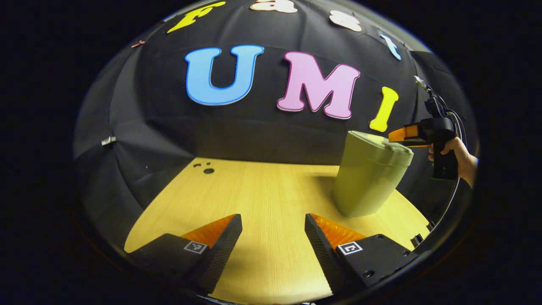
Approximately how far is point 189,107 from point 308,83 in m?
0.53

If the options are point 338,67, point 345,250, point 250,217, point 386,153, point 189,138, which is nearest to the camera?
point 345,250

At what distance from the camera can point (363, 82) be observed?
448 mm

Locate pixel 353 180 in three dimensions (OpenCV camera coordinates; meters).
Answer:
(0.257, 0.083, 0.365)

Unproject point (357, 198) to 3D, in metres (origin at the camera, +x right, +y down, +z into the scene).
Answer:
(0.261, 0.144, 0.333)

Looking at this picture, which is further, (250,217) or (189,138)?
(189,138)

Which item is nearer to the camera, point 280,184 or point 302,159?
point 280,184

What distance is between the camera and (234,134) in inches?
23.44

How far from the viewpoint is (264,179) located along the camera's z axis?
0.58m

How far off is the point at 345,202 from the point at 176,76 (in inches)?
35.25

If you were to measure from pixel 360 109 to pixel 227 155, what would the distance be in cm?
71.8

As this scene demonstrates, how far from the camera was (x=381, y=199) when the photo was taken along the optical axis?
0.32 metres

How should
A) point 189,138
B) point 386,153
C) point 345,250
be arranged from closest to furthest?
point 345,250, point 386,153, point 189,138

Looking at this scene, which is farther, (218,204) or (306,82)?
(306,82)

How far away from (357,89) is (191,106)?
0.77m

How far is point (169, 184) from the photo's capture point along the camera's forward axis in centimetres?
45.2

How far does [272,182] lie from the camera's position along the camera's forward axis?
22.18 inches

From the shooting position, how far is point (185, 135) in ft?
1.87

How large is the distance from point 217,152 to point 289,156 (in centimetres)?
37.2

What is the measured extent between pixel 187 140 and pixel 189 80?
338mm

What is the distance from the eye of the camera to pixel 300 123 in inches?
22.70

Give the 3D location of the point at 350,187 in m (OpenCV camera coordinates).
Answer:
(0.256, 0.110, 0.377)

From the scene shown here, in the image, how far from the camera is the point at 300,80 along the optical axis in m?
0.47
